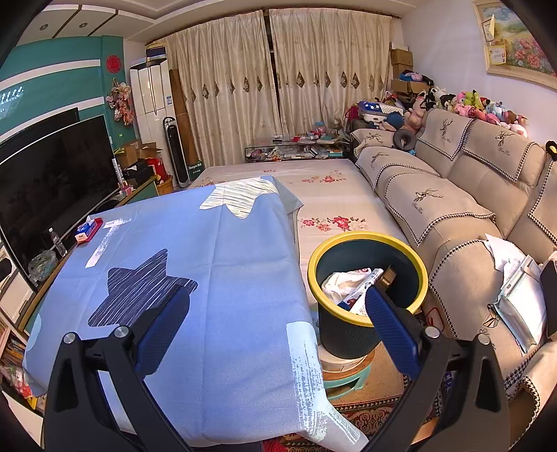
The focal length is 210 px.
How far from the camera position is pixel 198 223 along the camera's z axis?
1.486 ft

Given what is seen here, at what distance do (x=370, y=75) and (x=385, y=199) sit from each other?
1972mm

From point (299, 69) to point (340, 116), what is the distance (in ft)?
2.70

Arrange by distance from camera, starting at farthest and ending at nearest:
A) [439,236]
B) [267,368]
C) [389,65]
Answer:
[389,65]
[439,236]
[267,368]

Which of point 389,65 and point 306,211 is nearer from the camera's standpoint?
point 306,211

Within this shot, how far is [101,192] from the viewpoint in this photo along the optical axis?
1.55m

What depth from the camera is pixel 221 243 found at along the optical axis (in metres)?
0.39

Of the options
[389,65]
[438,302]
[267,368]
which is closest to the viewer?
[267,368]

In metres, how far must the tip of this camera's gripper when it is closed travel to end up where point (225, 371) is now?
0.16

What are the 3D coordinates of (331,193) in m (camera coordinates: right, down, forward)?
(0.441, -0.269, 1.653)

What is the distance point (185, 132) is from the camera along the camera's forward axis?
8.121ft

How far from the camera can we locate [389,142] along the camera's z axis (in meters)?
1.76

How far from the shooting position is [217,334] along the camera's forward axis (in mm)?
239

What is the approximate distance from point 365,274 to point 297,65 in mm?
2754

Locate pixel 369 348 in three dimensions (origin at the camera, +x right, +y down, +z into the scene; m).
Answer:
(0.213, 0.279, 0.402)

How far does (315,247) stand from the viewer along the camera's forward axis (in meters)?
1.14

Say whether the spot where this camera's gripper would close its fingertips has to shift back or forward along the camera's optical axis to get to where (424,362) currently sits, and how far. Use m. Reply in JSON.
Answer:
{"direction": "back", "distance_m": 0.082}

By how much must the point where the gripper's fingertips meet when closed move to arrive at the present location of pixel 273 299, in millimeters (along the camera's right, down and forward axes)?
(-5, 62, 151)

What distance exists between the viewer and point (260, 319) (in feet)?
0.84

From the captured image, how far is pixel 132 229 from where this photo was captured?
18.23 inches

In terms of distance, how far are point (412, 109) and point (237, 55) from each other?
2.21m

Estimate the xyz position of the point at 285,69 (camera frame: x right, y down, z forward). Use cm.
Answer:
(11.7, -202.5, 218.5)

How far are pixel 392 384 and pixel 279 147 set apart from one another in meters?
2.60

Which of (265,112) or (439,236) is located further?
(265,112)

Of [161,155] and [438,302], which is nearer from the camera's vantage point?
[438,302]

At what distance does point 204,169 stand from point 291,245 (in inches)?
108.51

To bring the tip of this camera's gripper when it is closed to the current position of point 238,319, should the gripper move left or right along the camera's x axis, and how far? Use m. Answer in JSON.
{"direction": "left", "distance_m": 0.050}
